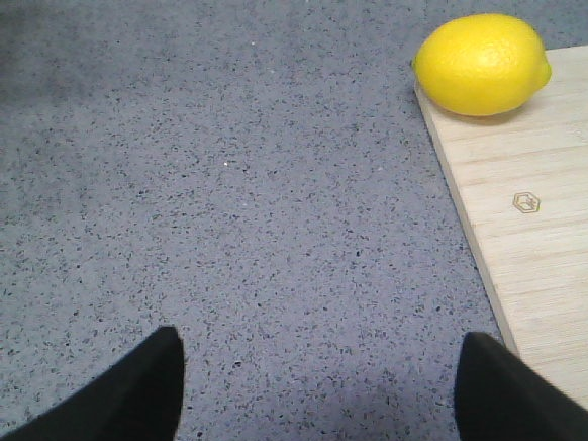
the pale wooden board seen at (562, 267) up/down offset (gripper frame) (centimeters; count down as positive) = +6
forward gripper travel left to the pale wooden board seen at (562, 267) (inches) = 7
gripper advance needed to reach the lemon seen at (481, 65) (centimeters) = 23
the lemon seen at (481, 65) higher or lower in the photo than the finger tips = higher
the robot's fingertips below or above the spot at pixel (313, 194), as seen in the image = below
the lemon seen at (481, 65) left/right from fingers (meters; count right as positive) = +0.10
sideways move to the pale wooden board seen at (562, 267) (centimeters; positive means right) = +15
